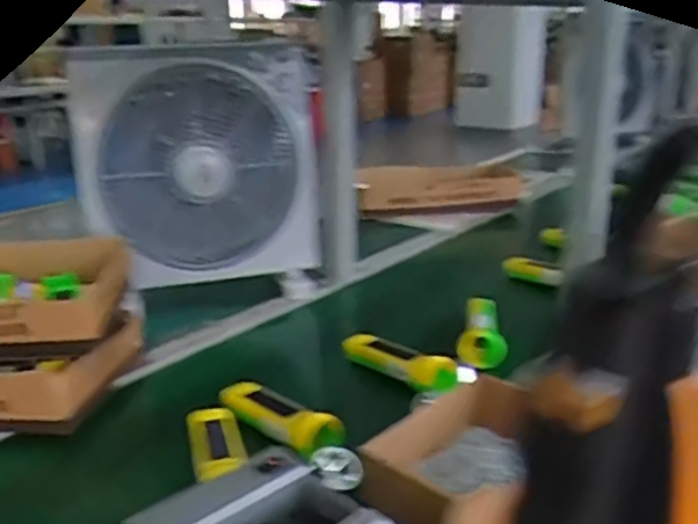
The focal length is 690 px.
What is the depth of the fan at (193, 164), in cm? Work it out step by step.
Endpoints: (73, 164), (316, 164)
Real span: about 38.8 cm
Span in the image = 316 - 73 = 243 px
Depth = focal length * real span / span in the image = 690 * 38.8 / 243 = 110.2 cm
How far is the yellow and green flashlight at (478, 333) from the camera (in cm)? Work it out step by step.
Endpoints: (481, 297), (481, 370)
Real span: about 10.6 cm
Span in the image = 370 - 297 = 73 px
Depth = focal length * real span / span in the image = 690 * 10.6 / 73 = 100.2 cm
